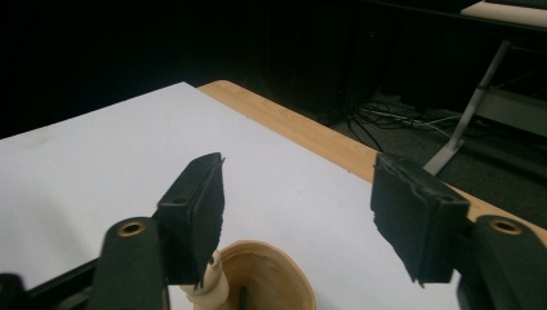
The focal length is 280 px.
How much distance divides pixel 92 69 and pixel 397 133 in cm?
157.3

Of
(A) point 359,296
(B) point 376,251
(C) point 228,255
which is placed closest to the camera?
(C) point 228,255

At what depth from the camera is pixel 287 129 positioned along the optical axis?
49.3cm

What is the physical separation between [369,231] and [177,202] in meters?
0.279

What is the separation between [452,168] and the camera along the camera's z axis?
144.4cm

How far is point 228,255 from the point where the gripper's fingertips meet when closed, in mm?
112

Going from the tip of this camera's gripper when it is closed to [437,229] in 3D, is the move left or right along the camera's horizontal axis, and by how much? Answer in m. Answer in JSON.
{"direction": "right", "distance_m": 0.031}

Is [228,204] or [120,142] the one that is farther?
[120,142]

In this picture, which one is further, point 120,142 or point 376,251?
point 120,142

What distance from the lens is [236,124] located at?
467mm

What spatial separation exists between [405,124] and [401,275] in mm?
1713

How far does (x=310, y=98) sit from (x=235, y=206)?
57.03 inches

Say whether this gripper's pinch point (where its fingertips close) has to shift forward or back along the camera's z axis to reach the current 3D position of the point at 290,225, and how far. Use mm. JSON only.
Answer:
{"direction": "forward", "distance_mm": 197}

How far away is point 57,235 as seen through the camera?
0.945 feet

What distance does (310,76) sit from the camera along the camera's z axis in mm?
1607

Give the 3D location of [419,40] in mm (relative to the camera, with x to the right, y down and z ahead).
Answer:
(898, -697, 1703)

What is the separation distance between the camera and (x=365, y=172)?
0.409 meters

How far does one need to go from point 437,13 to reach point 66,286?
3.509 feet

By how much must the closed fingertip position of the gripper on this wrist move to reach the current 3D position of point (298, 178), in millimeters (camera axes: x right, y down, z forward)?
(25, 25, 255)

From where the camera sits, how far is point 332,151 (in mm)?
447

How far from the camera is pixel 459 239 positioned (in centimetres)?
6.6

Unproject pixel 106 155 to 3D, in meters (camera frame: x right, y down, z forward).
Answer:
(-0.236, 0.001, 0.395)

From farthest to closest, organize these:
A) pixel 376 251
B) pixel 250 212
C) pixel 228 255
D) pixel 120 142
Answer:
pixel 120 142, pixel 250 212, pixel 376 251, pixel 228 255

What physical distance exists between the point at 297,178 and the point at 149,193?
7.29 inches

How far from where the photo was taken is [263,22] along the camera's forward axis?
1373 mm

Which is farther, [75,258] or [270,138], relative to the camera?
[270,138]

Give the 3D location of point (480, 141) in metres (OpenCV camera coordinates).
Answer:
(1.234, -0.079, 1.655)
